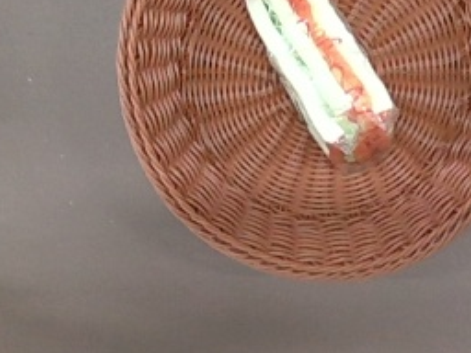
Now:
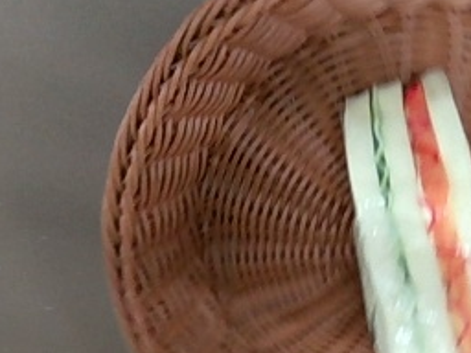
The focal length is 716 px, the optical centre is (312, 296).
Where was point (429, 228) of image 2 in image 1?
[307, 33]
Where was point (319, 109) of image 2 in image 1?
[233, 10]
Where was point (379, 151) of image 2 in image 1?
[270, 9]
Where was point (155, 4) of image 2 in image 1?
out of view
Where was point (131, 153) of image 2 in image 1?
[128, 65]
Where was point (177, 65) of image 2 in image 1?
[137, 0]
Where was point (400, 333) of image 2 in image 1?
[307, 94]
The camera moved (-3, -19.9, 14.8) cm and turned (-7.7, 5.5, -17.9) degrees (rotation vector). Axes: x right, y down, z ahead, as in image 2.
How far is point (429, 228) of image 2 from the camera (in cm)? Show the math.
Same point in image 1: (307, 33)
Lens distortion: small
With the camera's turn undone = (307, 33) rotated by (7.7, -5.5, 17.9) degrees = (338, -80)
Disparity in y = -80 - 228 = -308 px
Pixels from centre = -80 - 296 = -376 px
Depth = (focal length × move down - pixels from centre × move ahead) / disparity = (716 × (-19.9) - (-376) × 14.8) / (-308) = (-14248.4 - (-5564.8)) / (-308) = -8683.6 / (-308) = 28.2 cm
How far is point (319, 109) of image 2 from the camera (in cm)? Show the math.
Same point in image 1: (233, 10)
Lens distortion: small
With the camera's turn undone = (233, 10) rotated by (7.7, -5.5, 17.9) degrees = (271, -133)
Disparity in y = -133 - 109 = -242 px
Pixels from centre = -133 - 296 = -429 px
Depth = (focal length × move down - pixels from centre × move ahead) / disparity = (716 × (-19.9) - (-429) × 14.8) / (-242) = (-14248.4 - (-6349.2)) / (-242) = -7899.2 / (-242) = 32.6 cm
